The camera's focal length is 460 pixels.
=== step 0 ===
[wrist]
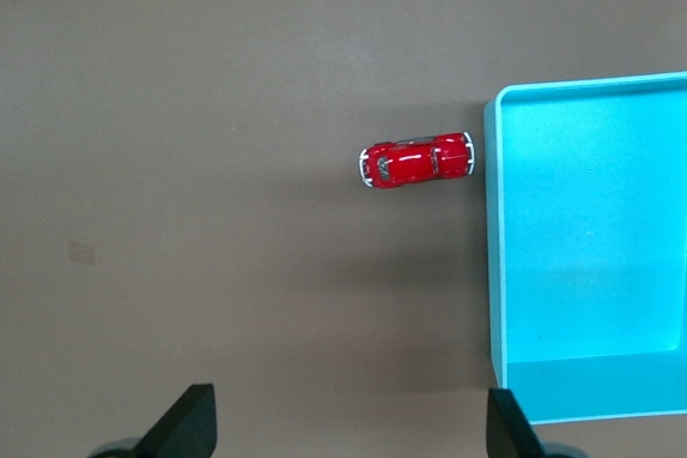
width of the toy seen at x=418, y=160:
4.2 cm
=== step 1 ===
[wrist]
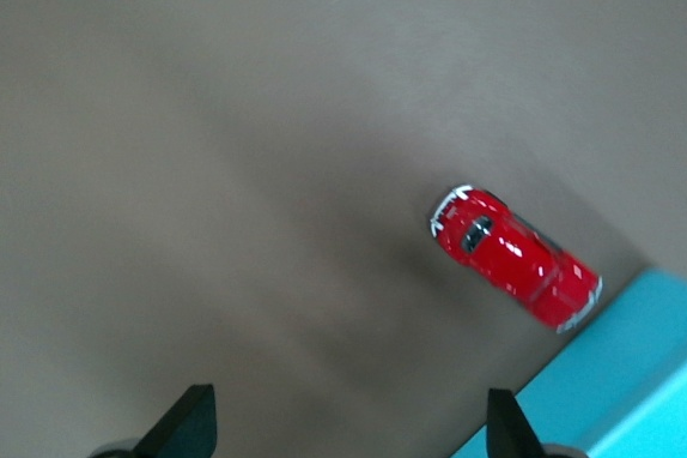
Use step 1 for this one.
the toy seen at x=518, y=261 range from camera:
26.8 cm
